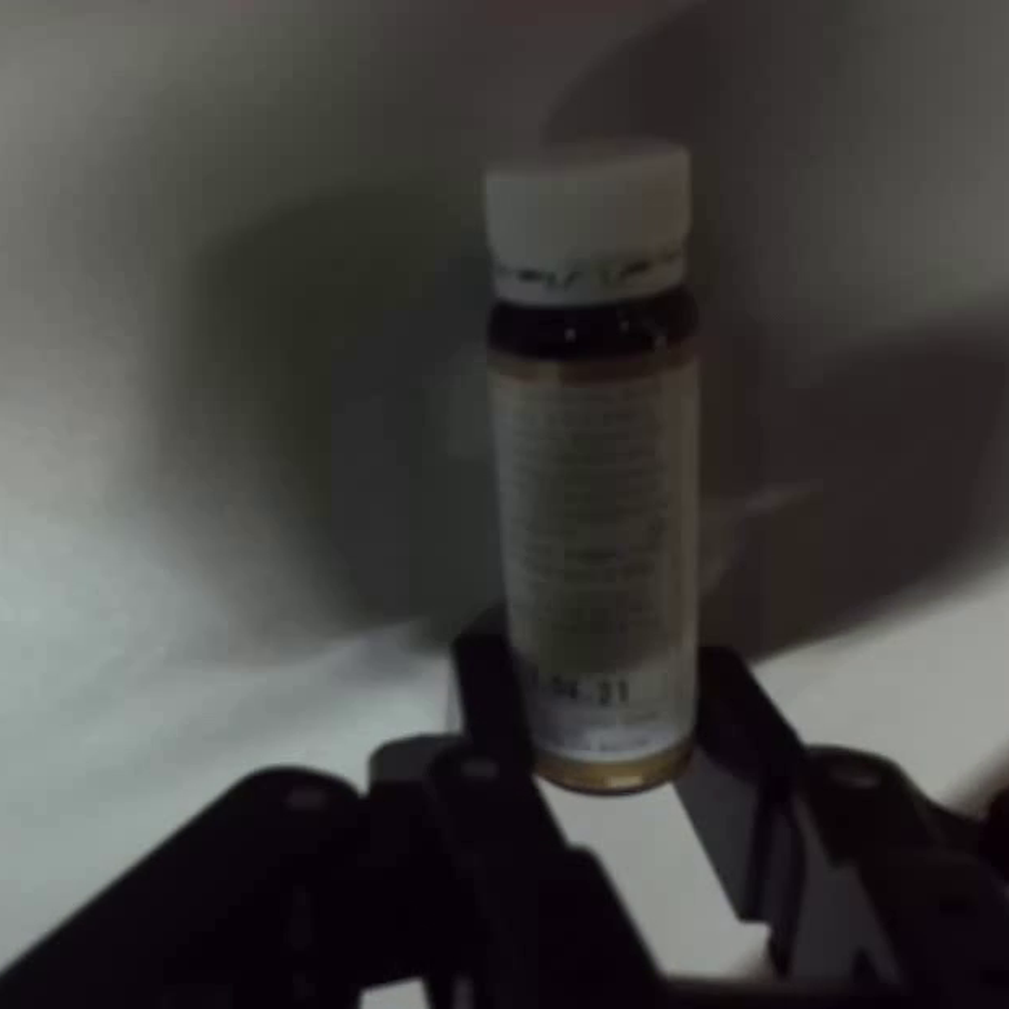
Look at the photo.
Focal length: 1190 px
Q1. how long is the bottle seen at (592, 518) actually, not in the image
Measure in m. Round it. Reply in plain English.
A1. The longest measurement of the bottle seen at (592, 518) is around 0.08 metres.

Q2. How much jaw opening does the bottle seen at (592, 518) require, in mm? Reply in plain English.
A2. The true width of the bottle seen at (592, 518) is 24 millimetres.

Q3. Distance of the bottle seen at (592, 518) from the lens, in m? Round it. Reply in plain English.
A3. The camera sees the bottle seen at (592, 518) at a depth of 0.14 metres.

